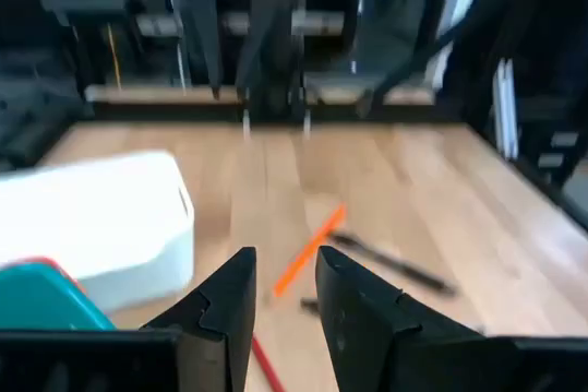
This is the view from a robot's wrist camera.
is the orange pencil seen at (x=337, y=216) more right than the gripper fingers
1. No 2. Yes
2. Yes
would 10 centimeters of forward travel leave the gripper short of the orange pencil seen at (x=337, y=216)
1. No 2. Yes
2. Yes
